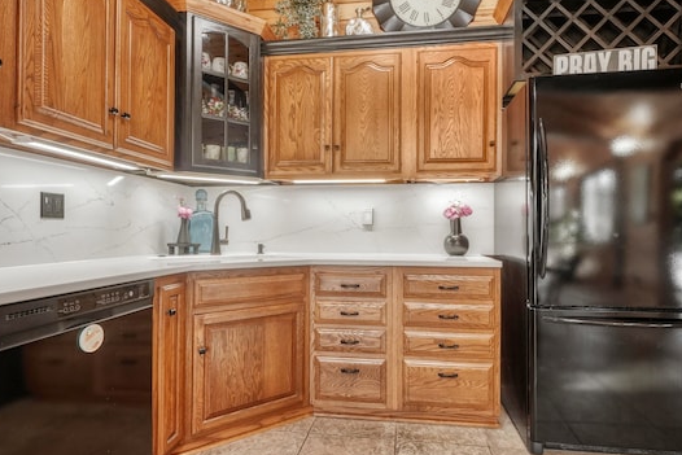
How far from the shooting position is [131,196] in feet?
7.81

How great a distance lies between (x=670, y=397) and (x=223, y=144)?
8.41ft

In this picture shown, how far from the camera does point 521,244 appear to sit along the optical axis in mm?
1986

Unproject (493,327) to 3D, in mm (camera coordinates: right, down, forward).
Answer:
(797, 521, 2110)

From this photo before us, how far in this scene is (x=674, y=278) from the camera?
1712 mm

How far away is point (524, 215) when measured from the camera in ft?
6.32

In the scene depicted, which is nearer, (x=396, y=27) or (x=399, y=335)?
(x=399, y=335)

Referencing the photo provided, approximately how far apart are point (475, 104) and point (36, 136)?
2128mm

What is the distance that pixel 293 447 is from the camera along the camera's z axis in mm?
1940

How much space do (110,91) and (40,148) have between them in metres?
0.37

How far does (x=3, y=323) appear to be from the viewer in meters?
1.09

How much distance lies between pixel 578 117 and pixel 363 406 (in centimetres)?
178

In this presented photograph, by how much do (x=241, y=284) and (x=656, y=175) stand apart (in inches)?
76.3

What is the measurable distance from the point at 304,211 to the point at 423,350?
126 centimetres

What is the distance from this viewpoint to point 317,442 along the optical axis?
6.51 ft

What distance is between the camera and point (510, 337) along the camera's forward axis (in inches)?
84.1

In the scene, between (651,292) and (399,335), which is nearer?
(651,292)

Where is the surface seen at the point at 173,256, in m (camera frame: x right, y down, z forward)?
(-1.01, 0.17, 2.50)

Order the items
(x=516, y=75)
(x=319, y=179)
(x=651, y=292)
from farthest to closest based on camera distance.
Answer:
(x=319, y=179), (x=516, y=75), (x=651, y=292)

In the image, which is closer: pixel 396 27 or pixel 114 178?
pixel 114 178

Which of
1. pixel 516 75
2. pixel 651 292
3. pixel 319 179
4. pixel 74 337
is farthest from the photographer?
pixel 319 179

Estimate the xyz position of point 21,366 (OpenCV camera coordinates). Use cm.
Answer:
(-86, 38, 113)

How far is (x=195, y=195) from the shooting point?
2.92 metres
